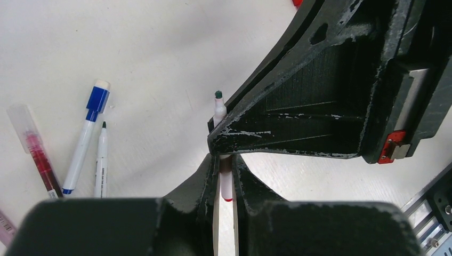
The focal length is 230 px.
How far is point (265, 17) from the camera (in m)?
0.286
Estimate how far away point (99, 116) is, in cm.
22.9
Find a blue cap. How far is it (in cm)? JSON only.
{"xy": [101, 93], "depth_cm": 22.1}
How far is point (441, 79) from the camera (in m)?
0.085
